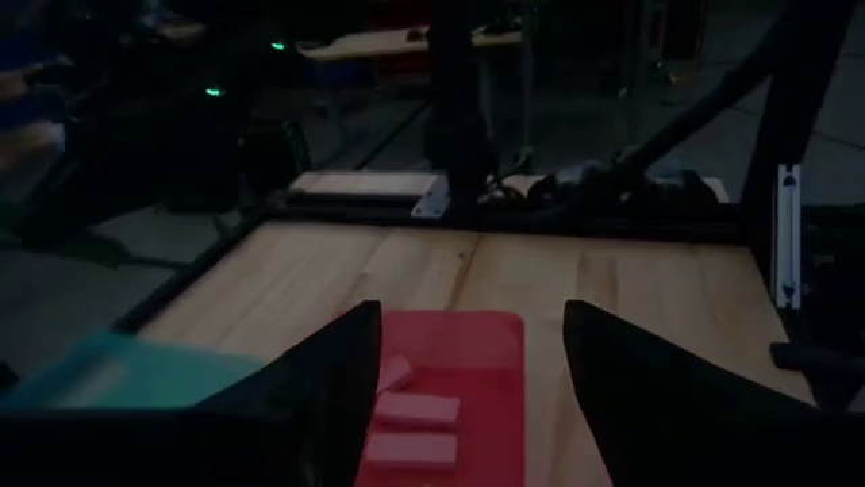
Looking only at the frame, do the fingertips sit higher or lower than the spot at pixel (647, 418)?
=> In the frame, the fingertips appear higher than the spot at pixel (647, 418).
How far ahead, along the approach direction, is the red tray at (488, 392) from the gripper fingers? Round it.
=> 24cm along the approach axis.
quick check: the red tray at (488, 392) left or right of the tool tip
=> Going by the photo, right.
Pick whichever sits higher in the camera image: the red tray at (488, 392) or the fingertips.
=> The fingertips are higher in the camera image.
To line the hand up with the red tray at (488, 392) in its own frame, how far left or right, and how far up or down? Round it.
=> It's 4cm to the right and 21cm down in the gripper's frame.
